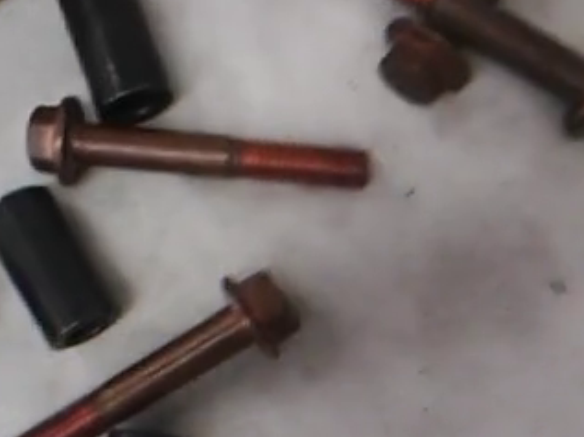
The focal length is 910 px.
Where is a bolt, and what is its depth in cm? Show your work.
Pixel: (150, 367)
Opposite edges: (20, 435), (286, 295)
Size in pixels = sqrt((286 - 20)^2 + (435 - 295)^2) = 301 px
True size: about 6.6 cm
Distance = focal length * true size / size in pixels = 910 * 6.6 / 301 = 20.0 cm
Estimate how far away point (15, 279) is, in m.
0.20
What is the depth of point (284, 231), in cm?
20.8
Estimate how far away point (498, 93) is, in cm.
20.7
